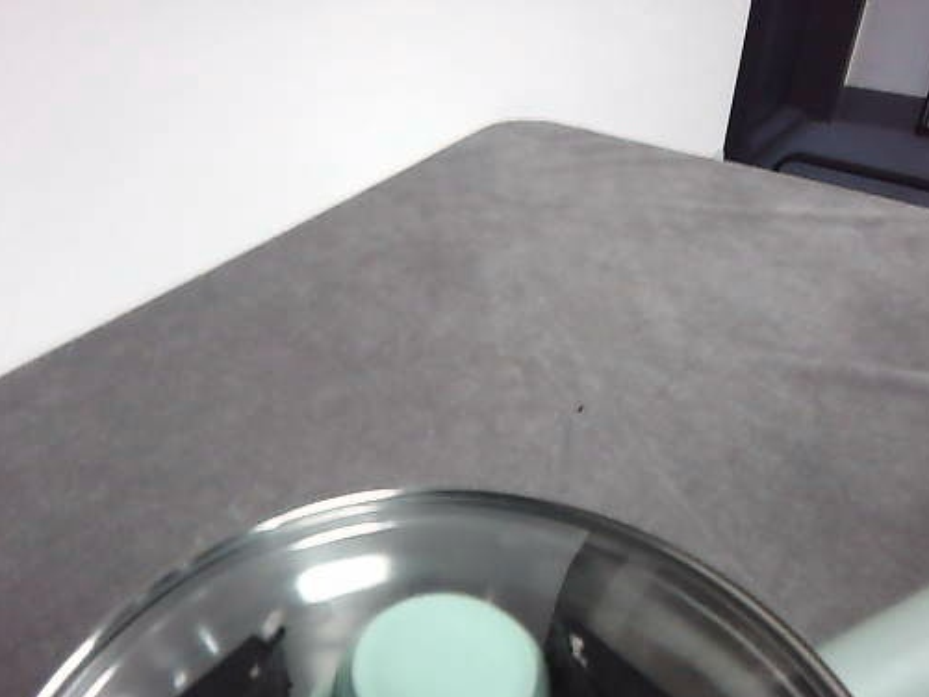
how far the lid at (368,592) from gripper fingers -> 7.5 cm.
